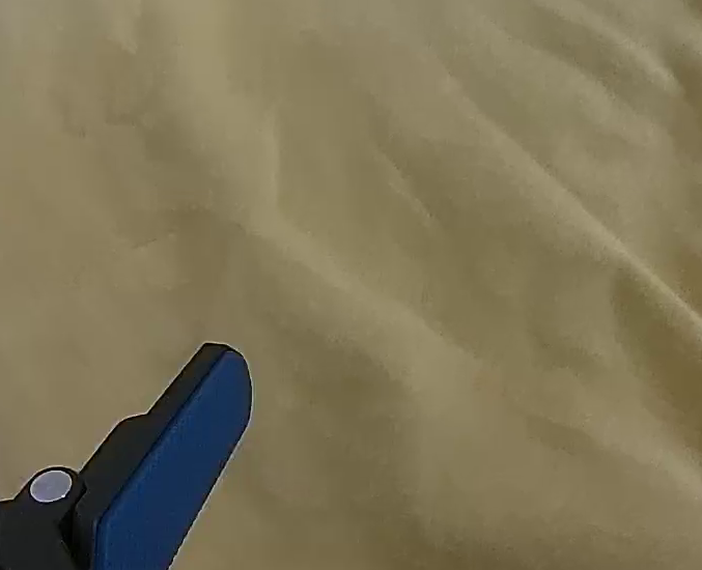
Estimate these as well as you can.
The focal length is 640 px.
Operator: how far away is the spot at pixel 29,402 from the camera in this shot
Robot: Looks like 170 mm.
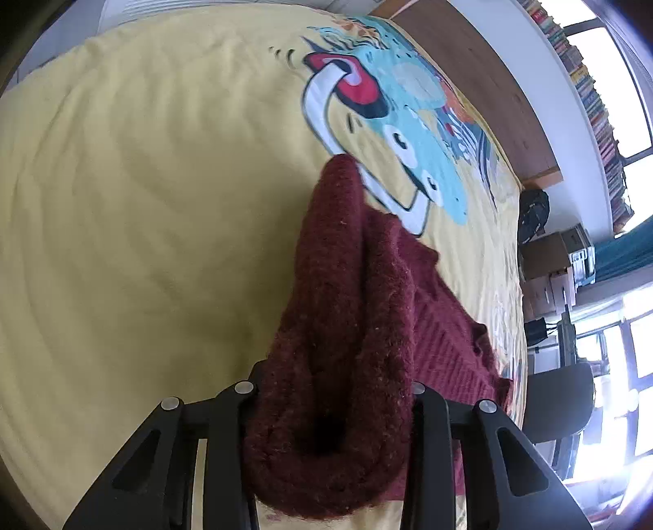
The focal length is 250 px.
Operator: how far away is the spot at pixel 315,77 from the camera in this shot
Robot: Looks like 293 mm.
